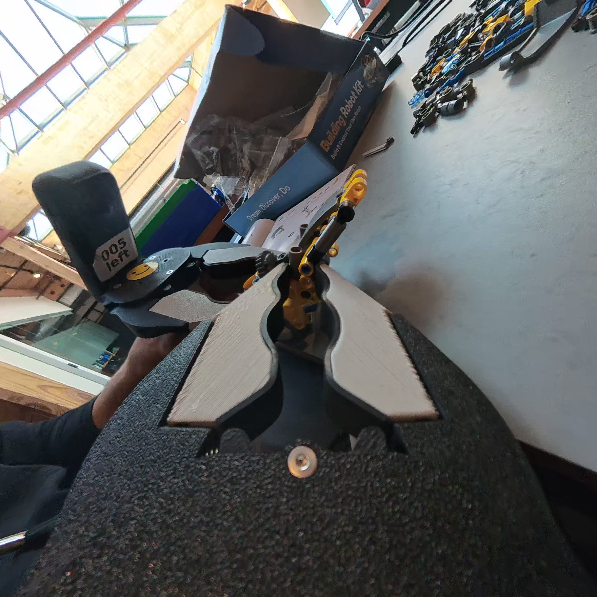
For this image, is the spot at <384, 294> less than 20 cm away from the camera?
Yep
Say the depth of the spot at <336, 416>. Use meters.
0.075 m
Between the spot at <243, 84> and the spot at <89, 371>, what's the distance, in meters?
5.262 m
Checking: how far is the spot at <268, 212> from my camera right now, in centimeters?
46.5 cm
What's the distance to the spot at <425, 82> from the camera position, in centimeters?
27.1 cm
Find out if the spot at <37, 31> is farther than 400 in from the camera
Nope
